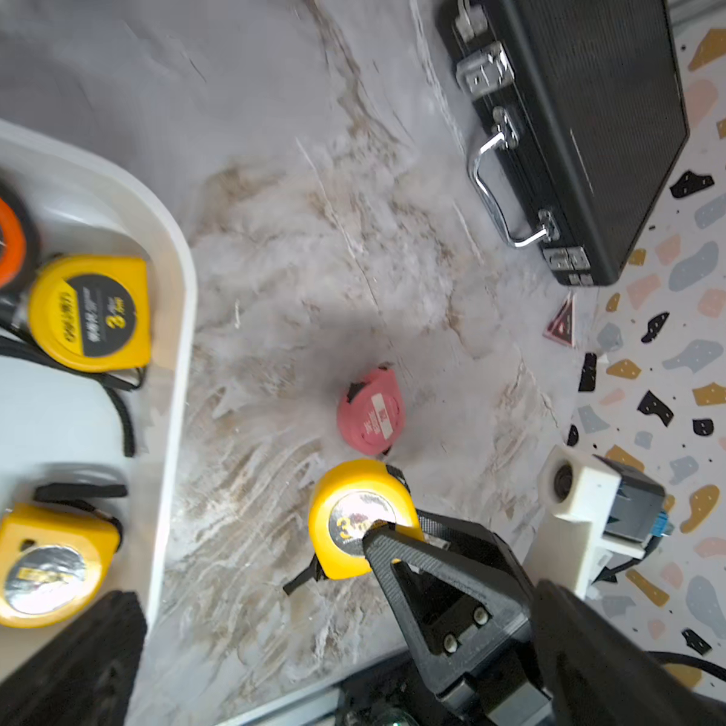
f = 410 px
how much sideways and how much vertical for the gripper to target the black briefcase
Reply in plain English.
17.7 cm to the right and 14.5 cm up in the end effector's frame.
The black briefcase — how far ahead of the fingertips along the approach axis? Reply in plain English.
Approximately 31.8 cm.
